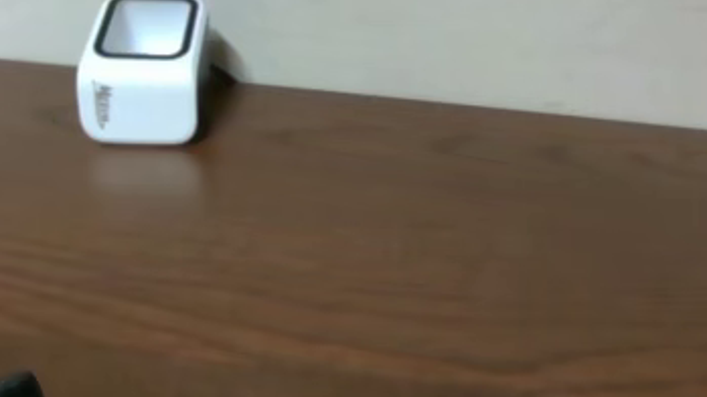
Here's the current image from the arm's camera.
Quick one: the brown desk at 541,296 or the white scanner at 150,71, which is farther out from the camera? Return JSON.

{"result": "white scanner"}

Which is farther from the spot the photo was taken from, the surface at 183,177 or the surface at 292,333? Return JSON.

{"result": "surface at 183,177"}

How far back from the lens is the surface at 631,31, in mm? Return JSON.

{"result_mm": 538}

Say how much deeper the surface at 300,152 sits than the surface at 426,312. Use mm. Return JSON.

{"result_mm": 148}

